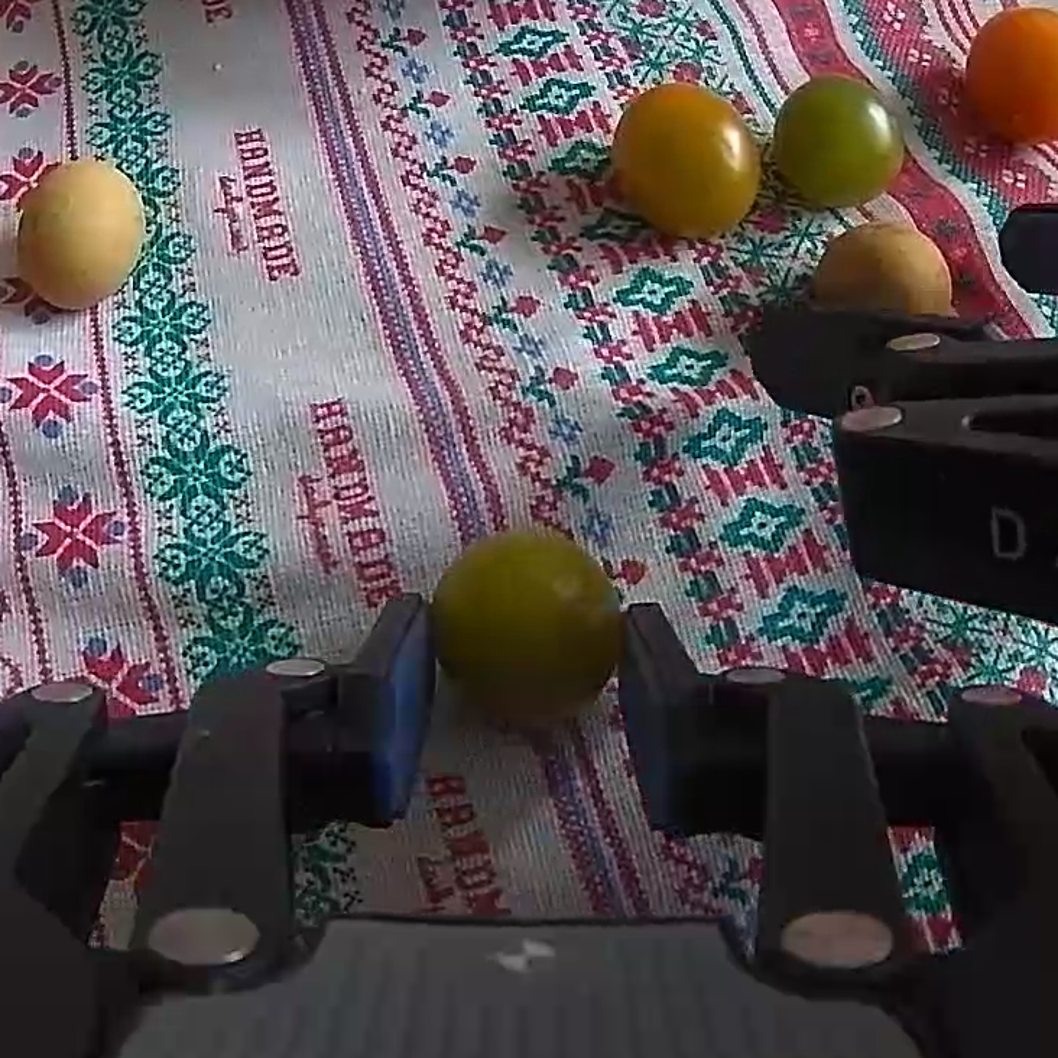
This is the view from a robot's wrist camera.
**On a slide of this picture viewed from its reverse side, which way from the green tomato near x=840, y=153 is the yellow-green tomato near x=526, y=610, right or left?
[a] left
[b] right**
[b] right

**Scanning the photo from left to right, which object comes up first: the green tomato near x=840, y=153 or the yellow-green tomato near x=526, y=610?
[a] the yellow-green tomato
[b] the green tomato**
[a] the yellow-green tomato

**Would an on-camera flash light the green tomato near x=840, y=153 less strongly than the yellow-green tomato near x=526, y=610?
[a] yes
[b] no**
[a] yes

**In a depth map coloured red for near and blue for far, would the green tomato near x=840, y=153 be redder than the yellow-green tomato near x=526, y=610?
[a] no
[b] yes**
[a] no

